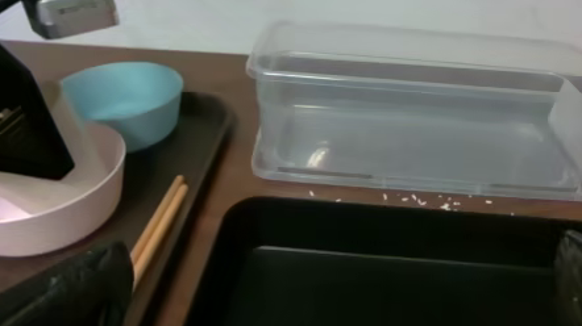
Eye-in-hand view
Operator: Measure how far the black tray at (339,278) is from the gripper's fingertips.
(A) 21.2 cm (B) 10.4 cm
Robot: A
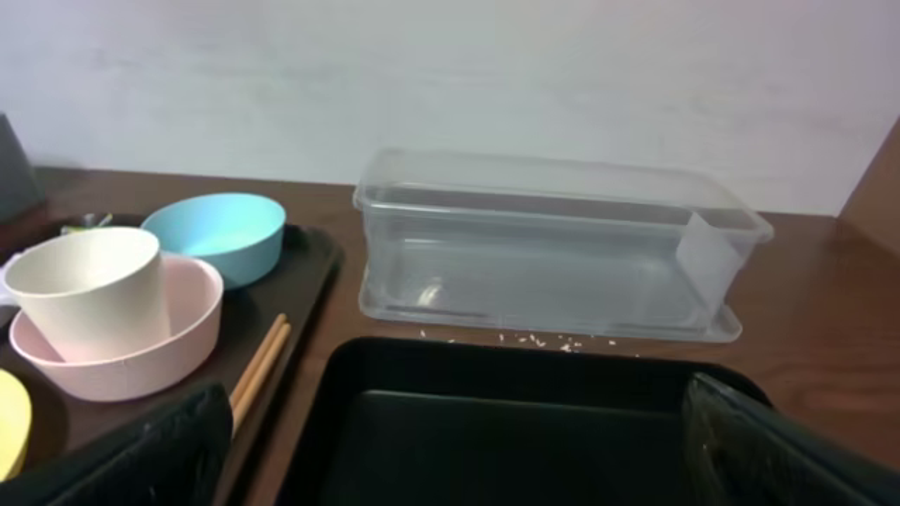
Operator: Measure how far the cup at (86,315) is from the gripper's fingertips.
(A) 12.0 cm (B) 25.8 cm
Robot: B
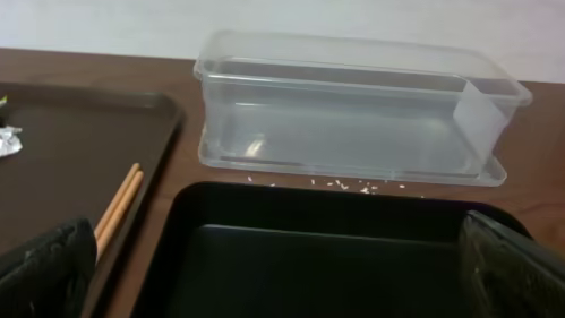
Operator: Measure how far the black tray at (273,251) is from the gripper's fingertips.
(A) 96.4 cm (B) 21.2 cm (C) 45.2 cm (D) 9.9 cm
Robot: B
